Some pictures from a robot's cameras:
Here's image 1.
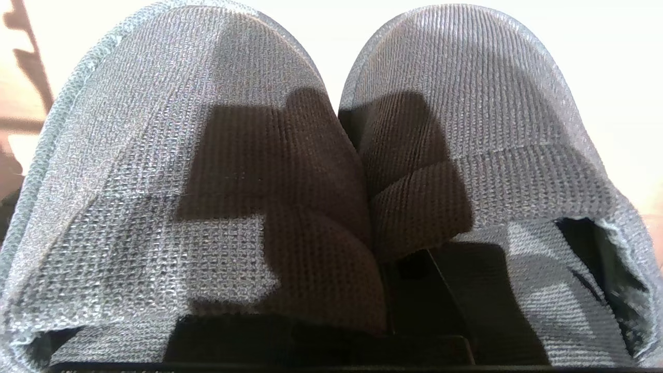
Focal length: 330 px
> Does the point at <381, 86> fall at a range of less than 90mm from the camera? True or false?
false
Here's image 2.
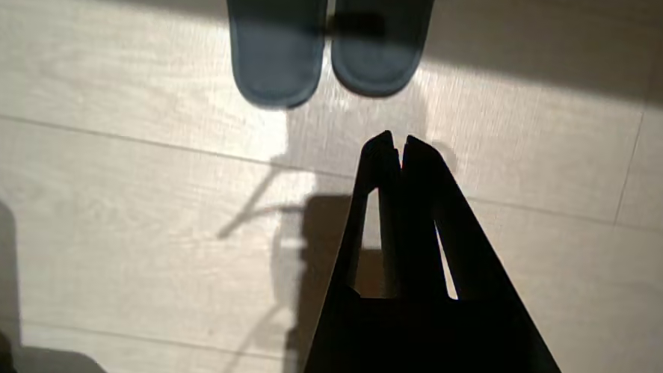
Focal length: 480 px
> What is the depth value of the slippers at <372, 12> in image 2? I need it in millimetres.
410mm
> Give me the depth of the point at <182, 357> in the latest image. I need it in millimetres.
499mm
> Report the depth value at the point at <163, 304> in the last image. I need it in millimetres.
489mm
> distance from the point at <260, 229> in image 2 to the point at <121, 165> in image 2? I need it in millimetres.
143mm
